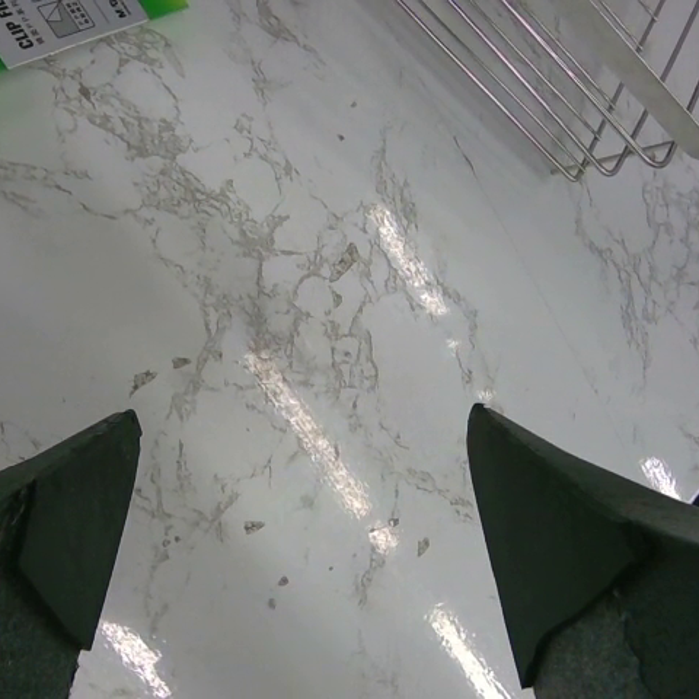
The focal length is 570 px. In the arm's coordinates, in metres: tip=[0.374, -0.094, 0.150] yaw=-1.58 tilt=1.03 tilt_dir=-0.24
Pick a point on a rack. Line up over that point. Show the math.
Rack: at (526, 50)
Going straight down, the gripper lands at: (201, 418)
Error right in the picture ~ 0.217 m
Error up in the picture ~ 0.246 m
Picture right, in the arm's axes = (cos(yaw), sin(yaw)) = (cos(-1.58), sin(-1.58)) = (-0.009, -1.000)
Picture up, in the arm's axes = (-sin(yaw), cos(yaw)) = (1.000, -0.009)
Move = error right * picture right + error up * picture up = 0.217 * (-0.009, -1.000) + 0.246 * (1.000, -0.009) = (0.244, -0.219) m
Goal = tip + move = (0.374, -0.094) + (0.244, -0.219) = (0.618, -0.313) m
Distance to move = sqrt(0.244**2 + (-0.219)**2) = 0.328 m
Lined up before the move (within 0.02 m)? 0.328 >= 0.02, so no
